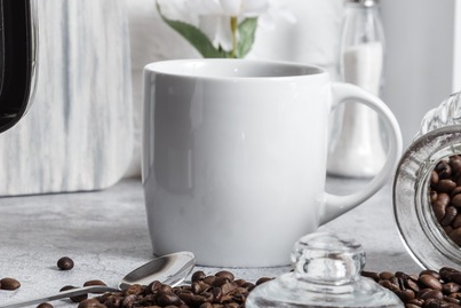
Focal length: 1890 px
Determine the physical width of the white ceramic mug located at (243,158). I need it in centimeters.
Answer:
Approximately 12.4 centimeters
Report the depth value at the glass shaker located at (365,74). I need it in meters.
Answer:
Approximately 1.130 meters
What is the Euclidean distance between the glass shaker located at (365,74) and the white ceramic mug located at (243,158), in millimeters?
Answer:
Approximately 259 millimeters
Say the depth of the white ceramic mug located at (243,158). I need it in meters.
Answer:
Approximately 0.895 meters
